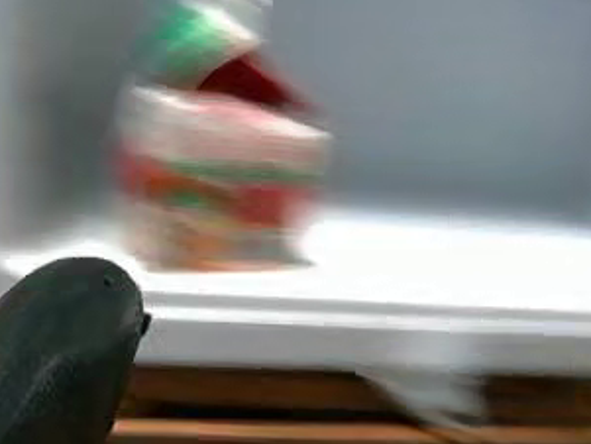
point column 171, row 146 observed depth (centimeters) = 30.8
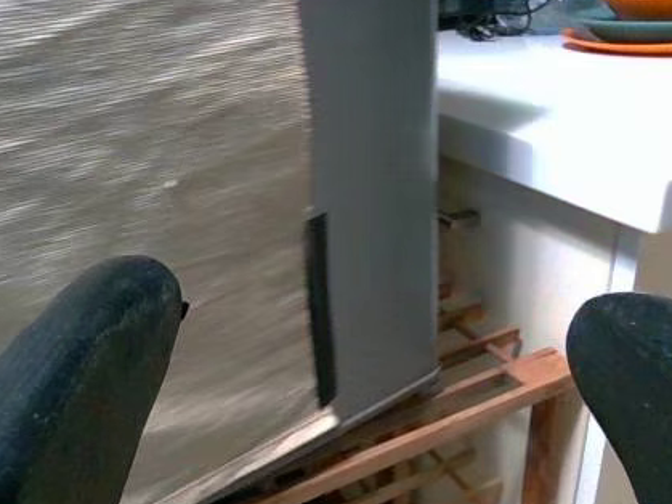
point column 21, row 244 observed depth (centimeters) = 24.3
